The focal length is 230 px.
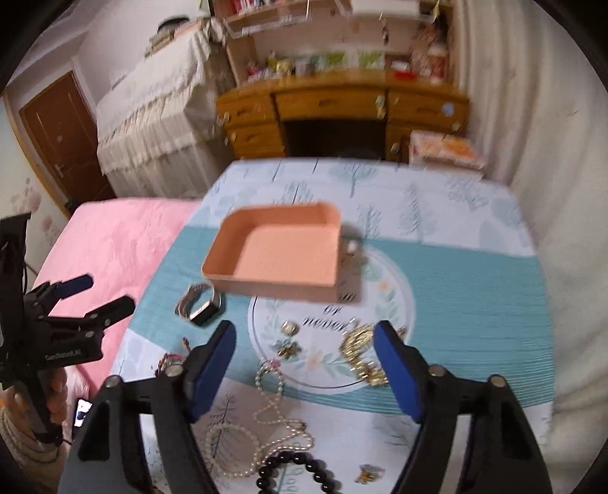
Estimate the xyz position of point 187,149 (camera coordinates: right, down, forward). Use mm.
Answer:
(-674, -647, 1102)

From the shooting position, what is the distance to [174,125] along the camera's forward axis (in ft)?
3.235

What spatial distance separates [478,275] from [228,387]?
0.356m

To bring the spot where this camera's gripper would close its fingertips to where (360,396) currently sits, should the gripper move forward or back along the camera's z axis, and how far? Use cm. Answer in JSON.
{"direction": "forward", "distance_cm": 7.9}

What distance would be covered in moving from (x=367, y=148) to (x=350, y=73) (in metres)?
0.480

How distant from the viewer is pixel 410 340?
0.232m

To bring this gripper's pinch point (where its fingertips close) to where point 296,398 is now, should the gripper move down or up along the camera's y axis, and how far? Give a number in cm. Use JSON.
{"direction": "down", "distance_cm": 11.0}

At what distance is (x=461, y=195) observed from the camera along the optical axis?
1.132 feet

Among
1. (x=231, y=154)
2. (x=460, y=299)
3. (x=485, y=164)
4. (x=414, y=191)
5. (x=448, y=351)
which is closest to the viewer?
(x=448, y=351)

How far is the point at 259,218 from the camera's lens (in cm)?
35.7

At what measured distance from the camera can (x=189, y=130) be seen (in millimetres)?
996

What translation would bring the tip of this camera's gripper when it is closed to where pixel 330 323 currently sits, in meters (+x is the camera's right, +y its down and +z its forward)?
(0.029, 0.036, 0.135)

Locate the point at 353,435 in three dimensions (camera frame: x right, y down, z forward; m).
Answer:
(0.050, 0.178, 0.185)

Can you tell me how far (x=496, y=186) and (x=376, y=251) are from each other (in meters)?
0.341

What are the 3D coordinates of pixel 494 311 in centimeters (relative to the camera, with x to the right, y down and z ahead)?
(24.7, 6.4, 22.3)

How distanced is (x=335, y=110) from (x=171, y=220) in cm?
78.4

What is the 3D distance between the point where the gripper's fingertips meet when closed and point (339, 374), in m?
0.135

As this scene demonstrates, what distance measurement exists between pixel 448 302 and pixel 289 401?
222mm

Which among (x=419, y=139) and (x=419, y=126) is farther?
(x=419, y=126)

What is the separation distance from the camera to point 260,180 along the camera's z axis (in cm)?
46.2

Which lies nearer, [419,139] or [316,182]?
[316,182]

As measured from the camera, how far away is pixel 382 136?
103.2cm

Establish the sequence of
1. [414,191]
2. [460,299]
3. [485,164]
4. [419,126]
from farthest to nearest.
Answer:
[419,126], [485,164], [414,191], [460,299]

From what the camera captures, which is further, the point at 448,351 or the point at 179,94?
the point at 179,94

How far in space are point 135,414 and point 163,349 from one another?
0.262 metres

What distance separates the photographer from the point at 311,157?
1270 millimetres

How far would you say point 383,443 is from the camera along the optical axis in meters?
0.173
